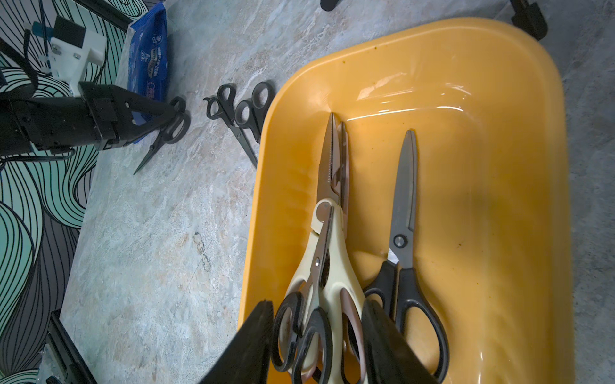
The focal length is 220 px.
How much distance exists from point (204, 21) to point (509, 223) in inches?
18.02

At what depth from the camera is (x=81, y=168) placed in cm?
52.8

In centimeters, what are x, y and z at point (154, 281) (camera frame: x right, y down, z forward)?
(-24.3, 13.2, 33.1)

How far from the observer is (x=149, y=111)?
343mm

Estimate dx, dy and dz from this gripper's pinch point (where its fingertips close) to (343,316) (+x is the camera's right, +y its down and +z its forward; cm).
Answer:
(2.1, 3.1, 5.4)

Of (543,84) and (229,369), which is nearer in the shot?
(229,369)

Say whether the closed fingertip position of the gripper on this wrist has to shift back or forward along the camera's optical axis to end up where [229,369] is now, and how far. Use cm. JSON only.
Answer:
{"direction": "back", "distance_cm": 3.3}

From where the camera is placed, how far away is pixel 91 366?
15.59 inches

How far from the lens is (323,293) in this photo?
0.493 feet

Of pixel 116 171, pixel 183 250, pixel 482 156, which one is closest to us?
pixel 482 156

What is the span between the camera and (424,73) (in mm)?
140

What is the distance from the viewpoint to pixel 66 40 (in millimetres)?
283

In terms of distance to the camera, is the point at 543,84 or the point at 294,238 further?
the point at 294,238

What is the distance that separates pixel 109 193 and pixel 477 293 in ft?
2.034

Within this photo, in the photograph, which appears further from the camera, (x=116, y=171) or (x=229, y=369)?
(x=116, y=171)

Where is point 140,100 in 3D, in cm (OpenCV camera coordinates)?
(-26.7, -12.9, 33.4)

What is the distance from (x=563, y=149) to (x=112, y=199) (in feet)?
2.039

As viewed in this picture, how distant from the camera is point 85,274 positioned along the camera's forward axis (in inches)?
18.33

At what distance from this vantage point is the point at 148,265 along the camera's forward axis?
1.133 feet

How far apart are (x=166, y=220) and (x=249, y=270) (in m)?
0.261

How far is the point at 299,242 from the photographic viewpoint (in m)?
0.190

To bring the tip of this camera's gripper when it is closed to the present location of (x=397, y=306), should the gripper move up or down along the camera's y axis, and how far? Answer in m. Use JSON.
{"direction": "down", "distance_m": 0.024}

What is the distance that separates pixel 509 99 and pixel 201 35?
1.360 feet

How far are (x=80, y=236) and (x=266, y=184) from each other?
62.7 cm

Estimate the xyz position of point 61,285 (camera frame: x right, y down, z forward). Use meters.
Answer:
(-0.619, 0.221, 0.531)

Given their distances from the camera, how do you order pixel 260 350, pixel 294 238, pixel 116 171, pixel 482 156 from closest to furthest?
pixel 260 350 < pixel 482 156 < pixel 294 238 < pixel 116 171

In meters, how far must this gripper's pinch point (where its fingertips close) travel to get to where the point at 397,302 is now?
0.081
